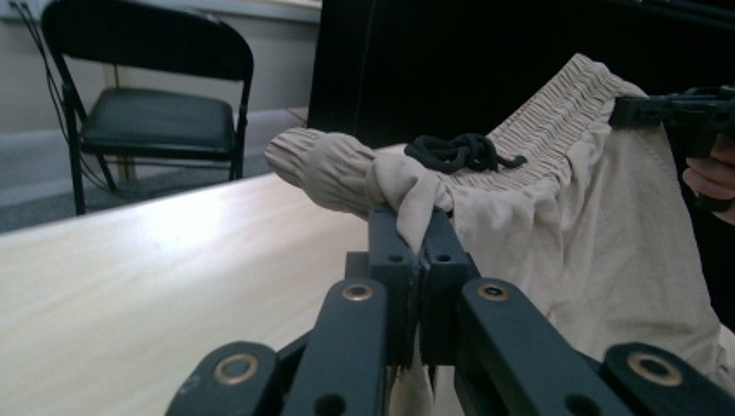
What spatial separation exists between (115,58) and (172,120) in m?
0.241

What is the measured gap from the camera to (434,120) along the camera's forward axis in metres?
1.368

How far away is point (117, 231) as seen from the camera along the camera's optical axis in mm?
392

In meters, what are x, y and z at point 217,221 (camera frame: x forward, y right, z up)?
(0.446, -0.178, -0.015)

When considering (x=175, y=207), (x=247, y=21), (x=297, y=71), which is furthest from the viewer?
(x=297, y=71)

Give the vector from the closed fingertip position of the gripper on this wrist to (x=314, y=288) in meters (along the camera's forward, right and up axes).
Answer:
(0.284, -0.066, -0.077)

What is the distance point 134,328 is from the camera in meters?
0.310

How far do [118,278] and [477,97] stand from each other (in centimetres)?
116.9

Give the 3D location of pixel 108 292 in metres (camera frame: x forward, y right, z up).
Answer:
(0.330, -0.230, -0.074)

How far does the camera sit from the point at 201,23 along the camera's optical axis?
88.6 cm

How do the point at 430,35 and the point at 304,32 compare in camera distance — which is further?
the point at 304,32

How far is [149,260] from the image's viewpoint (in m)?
0.371

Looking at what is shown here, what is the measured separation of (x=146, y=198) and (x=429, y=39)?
46.87 inches

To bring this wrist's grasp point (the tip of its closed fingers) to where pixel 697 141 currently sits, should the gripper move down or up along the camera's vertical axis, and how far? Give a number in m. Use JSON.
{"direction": "up", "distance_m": 0.062}

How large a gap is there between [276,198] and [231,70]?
65.6cm

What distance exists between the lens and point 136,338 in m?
0.303

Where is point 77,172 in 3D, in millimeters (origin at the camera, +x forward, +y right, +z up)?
(1019, -794, 98)

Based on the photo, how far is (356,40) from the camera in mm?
1317

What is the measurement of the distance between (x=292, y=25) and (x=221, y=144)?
3.129ft

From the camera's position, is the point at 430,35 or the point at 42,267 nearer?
the point at 42,267

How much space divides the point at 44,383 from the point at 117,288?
0.299 ft

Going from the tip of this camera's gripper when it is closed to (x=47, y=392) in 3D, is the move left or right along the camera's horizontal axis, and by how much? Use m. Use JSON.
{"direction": "left", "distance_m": 0.229}

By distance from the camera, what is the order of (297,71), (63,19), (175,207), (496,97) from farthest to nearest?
(297,71)
(496,97)
(63,19)
(175,207)

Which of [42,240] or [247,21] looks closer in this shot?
[42,240]

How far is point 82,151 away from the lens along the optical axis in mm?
989

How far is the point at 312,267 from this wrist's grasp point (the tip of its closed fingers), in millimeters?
321

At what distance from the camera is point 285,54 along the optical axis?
1853 mm
